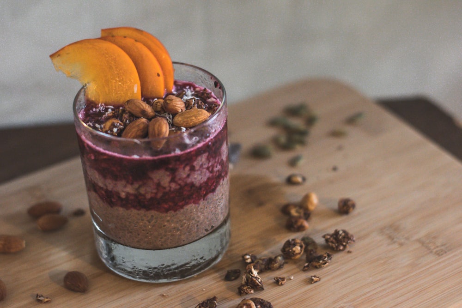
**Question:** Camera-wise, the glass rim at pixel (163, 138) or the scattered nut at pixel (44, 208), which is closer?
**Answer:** glass rim

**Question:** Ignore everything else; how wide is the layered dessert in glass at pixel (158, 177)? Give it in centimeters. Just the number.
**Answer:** 7.5

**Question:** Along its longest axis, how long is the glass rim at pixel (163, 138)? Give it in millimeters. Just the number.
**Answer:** 74

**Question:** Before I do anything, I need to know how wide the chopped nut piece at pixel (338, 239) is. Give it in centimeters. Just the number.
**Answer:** 1.7

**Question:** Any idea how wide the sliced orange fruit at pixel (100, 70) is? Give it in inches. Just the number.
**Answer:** 1.2

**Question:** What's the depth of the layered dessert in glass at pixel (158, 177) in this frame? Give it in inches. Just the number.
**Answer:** 16.2

